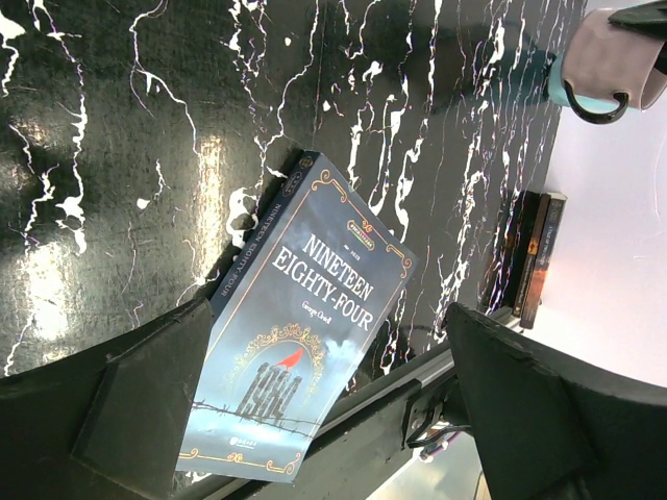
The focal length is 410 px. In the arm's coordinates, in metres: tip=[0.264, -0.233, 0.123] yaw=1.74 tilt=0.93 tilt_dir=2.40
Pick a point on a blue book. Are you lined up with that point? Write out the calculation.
Blue book: at (302, 302)
Spot straight below the gripper: (180, 237)
Error right in the picture ≈ 0.072 m
Error up in the picture ≈ -0.059 m
Picture right, in the arm's axes = (cos(yaw), sin(yaw)) = (cos(1.74), sin(1.74)) = (-0.168, 0.986)
Picture up, in the arm's axes = (-sin(yaw), cos(yaw)) = (-0.986, -0.168)
Move = error right × picture right + error up × picture up = 0.072 × (-0.168, 0.986) + (-0.059) × (-0.986, -0.168) = (0.046, 0.081) m
Target = tip + move = (0.264, -0.233) + (0.046, 0.081) = (0.310, -0.152) m
Distance to move = √(0.046² + 0.081²) = 0.093 m
Lined up (within 0.02 m)? 0.093 ≥ 0.02, so no
